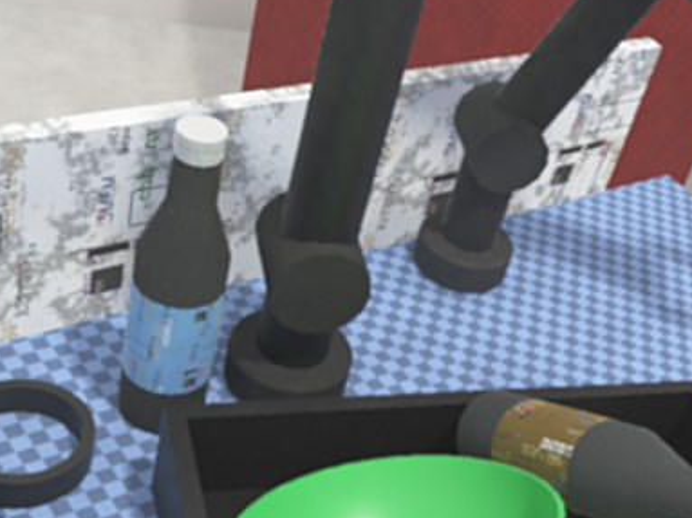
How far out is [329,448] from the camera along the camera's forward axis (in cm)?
79.0

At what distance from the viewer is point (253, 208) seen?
1.047 m

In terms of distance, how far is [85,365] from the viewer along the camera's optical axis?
0.863 meters

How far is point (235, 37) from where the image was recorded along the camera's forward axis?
2824 millimetres

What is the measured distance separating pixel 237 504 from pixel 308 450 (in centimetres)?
5.8

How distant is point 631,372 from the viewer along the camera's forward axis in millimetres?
978

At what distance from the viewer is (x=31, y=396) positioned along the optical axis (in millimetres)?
808

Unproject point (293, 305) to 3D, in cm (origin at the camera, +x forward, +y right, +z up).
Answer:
(79.6, -3.5, -3.2)

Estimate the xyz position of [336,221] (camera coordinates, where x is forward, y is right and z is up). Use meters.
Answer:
(0.772, -0.005, 0.025)

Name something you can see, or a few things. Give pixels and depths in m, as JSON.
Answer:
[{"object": "bottle", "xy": [177, 284], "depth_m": 0.743}]

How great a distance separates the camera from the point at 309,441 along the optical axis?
0.780 meters

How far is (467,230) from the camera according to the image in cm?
99.8
